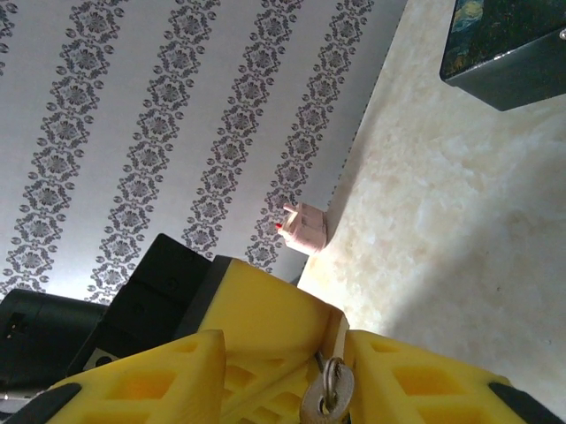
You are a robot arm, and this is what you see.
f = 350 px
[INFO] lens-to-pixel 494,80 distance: 321 mm.
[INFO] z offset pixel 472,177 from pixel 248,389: 279 mm.
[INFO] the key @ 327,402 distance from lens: 77 mm.
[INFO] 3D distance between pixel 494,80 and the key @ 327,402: 350 mm.
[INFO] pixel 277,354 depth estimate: 92 mm.
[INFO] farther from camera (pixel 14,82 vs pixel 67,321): Pixel 14,82.
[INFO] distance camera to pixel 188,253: 161 mm.
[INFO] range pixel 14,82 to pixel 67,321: 536 mm.
